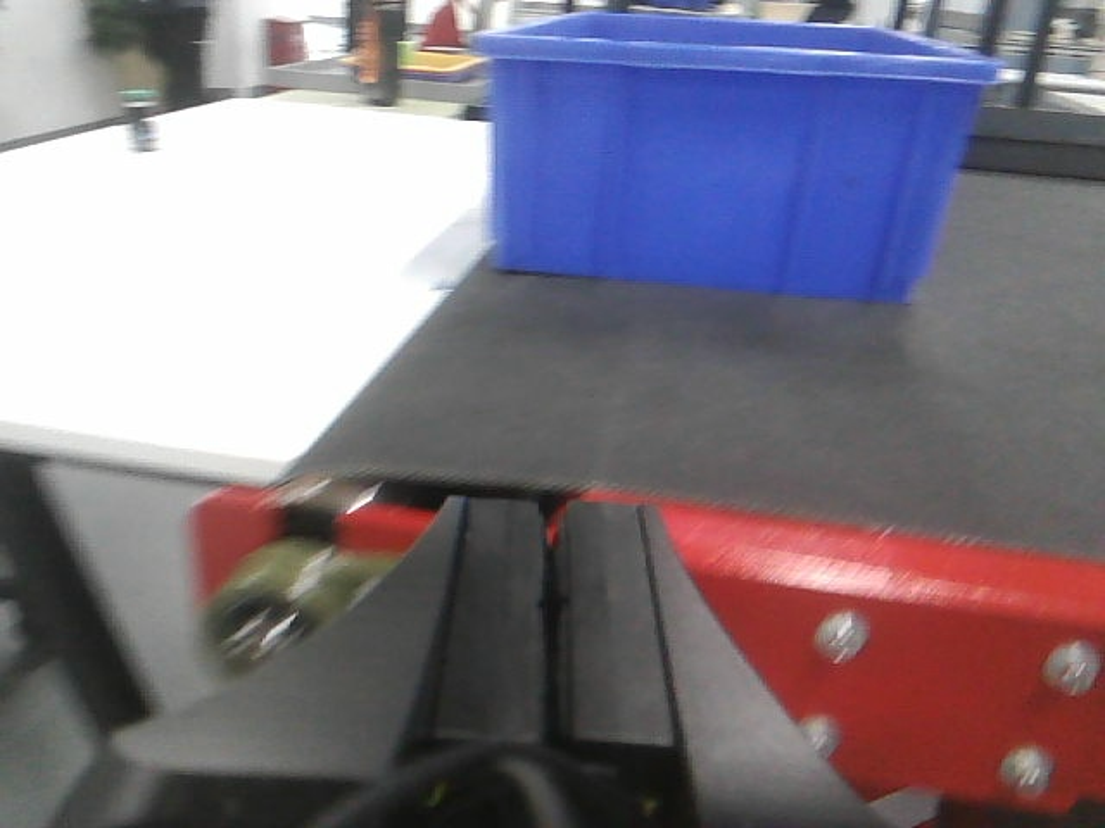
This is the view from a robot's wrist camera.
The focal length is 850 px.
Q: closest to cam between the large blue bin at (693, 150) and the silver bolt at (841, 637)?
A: the silver bolt
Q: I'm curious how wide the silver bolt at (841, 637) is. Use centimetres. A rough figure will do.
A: 2 cm
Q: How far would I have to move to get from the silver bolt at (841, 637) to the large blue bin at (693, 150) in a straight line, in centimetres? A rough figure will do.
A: 35 cm
